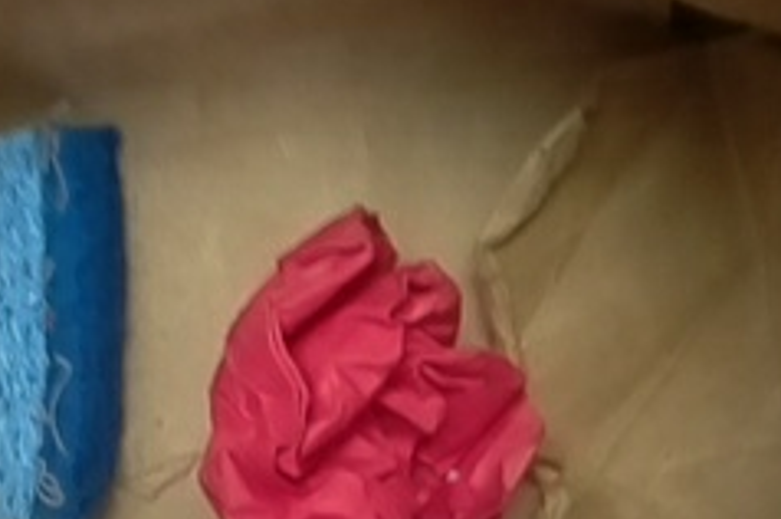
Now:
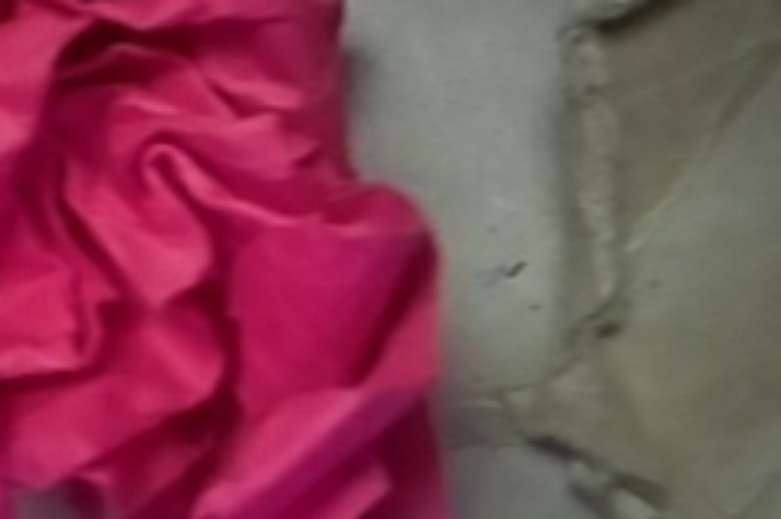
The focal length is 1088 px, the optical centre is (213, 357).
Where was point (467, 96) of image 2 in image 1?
hidden
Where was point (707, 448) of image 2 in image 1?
[577, 436]
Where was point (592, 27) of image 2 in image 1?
[489, 247]
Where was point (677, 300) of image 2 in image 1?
[550, 365]
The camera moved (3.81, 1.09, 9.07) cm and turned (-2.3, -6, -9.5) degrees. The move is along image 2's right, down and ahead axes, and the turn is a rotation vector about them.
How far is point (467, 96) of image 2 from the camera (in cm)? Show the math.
Same point in image 1: hidden, so can't triangulate
Depth ≈ 10.6 cm
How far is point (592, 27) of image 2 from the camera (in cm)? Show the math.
Same point in image 1: (489, 247)
Lens distortion: small
Without the rotation = (489, 247) rotated by (2.3, 6, 9.5) degrees = (634, 257)
Disparity in y = 257 − 27 = 230 px
Pixels from centre = 257 − 357 = -100 px
Depth = (focal length × move down − pixels from centre × move ahead) ÷ disparity = (1088 × 1.09 − (-100) × 9.07) ÷ 230 = (1185.92 − (-907)) ÷ 230 = 2092.92 ÷ 230 = 9.1 cm
